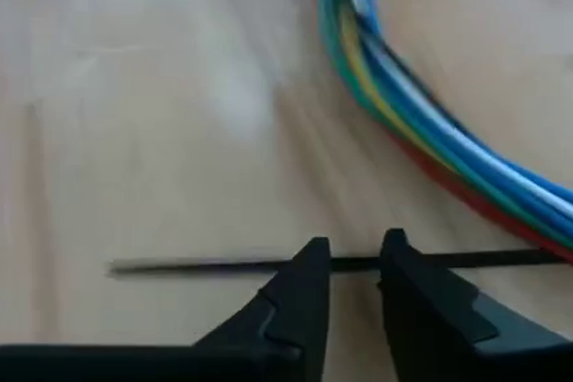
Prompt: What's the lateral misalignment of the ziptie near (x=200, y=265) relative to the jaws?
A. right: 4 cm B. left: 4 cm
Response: B.

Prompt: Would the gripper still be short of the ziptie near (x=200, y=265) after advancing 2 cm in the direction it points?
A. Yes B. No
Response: B.

